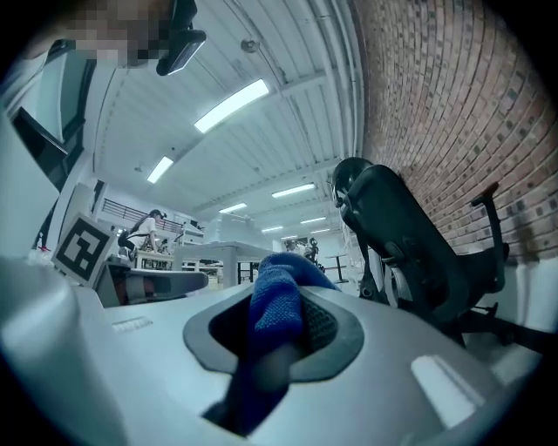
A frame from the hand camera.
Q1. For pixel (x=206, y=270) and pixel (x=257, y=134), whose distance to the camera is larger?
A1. pixel (x=206, y=270)

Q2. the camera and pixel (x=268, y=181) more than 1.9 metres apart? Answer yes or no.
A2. Yes.

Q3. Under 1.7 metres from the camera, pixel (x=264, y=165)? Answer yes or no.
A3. No.

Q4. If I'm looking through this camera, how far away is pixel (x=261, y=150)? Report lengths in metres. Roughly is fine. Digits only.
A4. 2.5

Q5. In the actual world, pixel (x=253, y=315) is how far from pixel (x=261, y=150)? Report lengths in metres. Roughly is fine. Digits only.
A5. 2.9

